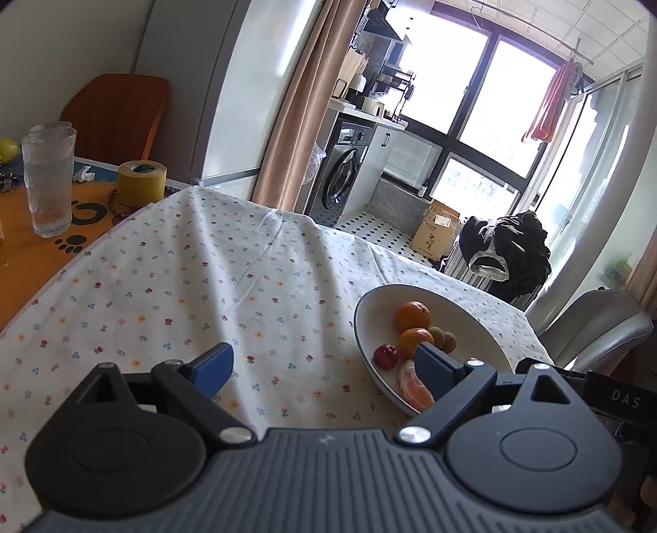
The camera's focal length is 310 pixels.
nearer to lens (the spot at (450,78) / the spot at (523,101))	The spot at (523,101).
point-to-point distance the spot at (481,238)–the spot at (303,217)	0.915m.
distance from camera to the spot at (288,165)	1.163m.
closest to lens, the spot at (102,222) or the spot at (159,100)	The spot at (102,222).
